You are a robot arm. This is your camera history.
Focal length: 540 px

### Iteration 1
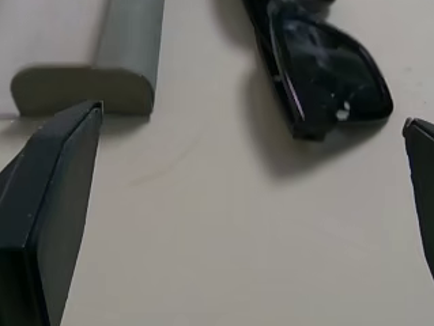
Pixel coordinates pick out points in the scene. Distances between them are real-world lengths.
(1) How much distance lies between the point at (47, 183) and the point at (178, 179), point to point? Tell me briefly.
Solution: Close to 11.9 centimeters.

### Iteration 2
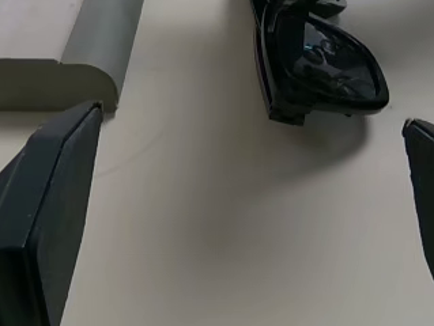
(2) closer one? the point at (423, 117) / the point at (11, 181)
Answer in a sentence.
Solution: The point at (11, 181) is closer to the camera.
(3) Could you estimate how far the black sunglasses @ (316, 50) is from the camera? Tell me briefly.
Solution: Maybe 23.3 centimeters.
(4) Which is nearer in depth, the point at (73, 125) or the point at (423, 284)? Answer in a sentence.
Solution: The point at (73, 125) is closer to the camera.
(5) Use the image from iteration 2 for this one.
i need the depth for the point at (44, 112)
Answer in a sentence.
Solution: The point at (44, 112) sits about 23.1 centimeters away.
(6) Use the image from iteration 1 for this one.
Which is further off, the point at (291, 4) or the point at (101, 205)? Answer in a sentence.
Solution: The point at (291, 4) is the more distant one.

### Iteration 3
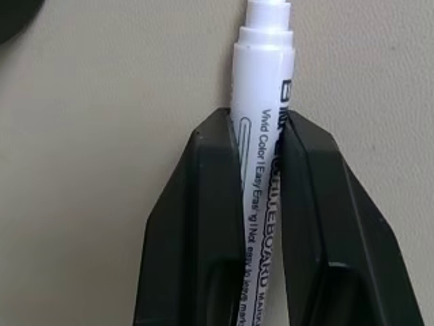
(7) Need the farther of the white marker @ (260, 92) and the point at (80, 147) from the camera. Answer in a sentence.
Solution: The point at (80, 147) is farther.

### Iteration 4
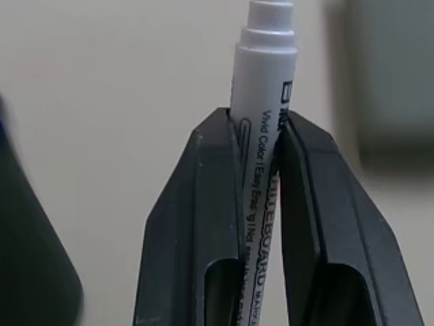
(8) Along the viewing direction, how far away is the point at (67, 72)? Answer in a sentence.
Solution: Its depth is about 35.6 centimeters.
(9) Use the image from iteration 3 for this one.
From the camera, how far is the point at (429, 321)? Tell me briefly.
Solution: 13.4 centimeters from the camera.
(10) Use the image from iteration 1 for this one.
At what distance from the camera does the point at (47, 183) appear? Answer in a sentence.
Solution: Its depth is about 9.2 centimeters.
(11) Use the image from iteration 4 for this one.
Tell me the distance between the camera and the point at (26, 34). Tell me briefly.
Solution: 38.6 centimeters.
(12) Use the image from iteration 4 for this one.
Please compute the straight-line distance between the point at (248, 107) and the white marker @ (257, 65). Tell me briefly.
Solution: ~0.9 centimeters
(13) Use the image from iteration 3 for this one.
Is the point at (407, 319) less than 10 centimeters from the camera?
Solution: yes
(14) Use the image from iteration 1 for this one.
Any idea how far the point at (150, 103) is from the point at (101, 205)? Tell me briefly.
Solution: ~4.7 centimeters
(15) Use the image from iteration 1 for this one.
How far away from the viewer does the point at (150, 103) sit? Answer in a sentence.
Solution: The depth is 22.1 centimeters.
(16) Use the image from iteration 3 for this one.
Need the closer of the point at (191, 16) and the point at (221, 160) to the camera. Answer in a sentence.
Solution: It's the point at (221, 160).
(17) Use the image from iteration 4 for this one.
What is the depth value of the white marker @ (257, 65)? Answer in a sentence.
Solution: It's roughly 11.1 centimeters from the lens.
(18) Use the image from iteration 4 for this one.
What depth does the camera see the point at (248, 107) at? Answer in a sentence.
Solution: I'd say 11.5 centimeters.
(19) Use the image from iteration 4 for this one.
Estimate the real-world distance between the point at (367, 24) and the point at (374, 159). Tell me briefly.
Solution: roughly 9.4 centimeters
